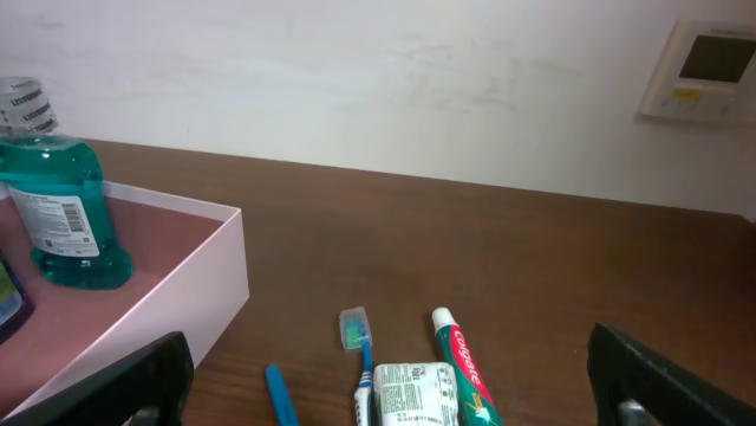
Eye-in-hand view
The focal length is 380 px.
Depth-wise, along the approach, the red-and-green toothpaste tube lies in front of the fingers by 116 millimetres.
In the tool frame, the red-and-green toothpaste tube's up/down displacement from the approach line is 149 millimetres down.
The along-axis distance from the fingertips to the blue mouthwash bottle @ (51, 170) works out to 190 millimetres.
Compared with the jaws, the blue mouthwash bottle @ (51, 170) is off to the left.
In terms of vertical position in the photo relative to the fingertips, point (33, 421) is further down.
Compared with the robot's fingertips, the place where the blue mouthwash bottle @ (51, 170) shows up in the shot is higher.
